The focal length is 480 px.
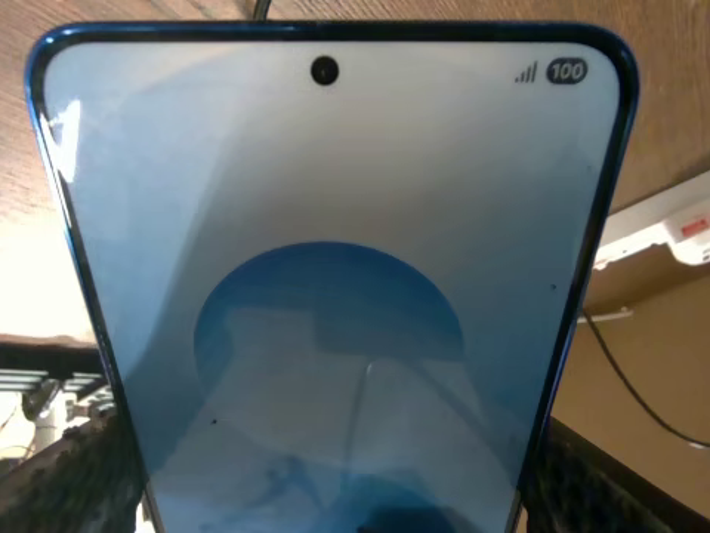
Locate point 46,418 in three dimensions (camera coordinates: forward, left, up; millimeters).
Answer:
(422, 279, -137)

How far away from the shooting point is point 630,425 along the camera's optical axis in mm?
718

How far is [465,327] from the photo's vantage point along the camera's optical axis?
0.07m

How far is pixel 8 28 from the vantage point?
160 millimetres

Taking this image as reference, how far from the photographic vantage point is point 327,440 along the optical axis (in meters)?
0.09

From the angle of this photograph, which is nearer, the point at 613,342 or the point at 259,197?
the point at 259,197

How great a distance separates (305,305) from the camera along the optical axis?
73 millimetres

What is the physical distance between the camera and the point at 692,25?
0.796 feet

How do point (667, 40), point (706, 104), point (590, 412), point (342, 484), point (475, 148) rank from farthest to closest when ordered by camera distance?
point (590, 412) > point (706, 104) > point (667, 40) > point (342, 484) > point (475, 148)

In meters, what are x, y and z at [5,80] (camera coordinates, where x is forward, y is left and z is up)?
(0.176, 0.132, 0.070)

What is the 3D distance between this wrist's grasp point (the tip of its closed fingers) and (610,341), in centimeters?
79.2

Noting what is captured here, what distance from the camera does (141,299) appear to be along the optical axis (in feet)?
0.24

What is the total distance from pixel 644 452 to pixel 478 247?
31.25 inches

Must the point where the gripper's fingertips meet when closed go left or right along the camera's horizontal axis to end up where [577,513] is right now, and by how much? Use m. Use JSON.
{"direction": "right", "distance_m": 0.040}

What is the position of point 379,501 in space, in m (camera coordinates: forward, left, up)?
(0.092, -0.005, -0.045)

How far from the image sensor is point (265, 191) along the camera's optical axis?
6.6cm

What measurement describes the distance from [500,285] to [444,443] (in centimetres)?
3.2

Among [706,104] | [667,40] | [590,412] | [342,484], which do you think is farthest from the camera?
[590,412]

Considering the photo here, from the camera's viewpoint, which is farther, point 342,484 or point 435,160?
point 342,484

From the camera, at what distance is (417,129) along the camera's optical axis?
6.2 centimetres

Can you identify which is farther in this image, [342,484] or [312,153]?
[342,484]

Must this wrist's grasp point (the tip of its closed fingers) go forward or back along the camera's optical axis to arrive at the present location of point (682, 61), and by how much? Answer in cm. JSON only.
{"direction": "forward", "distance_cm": 17.0}

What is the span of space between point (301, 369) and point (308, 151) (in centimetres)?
3.5

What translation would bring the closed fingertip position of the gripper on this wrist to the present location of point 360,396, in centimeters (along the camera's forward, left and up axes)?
(-1.5, -0.5, 1.2)

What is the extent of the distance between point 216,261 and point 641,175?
0.39 metres
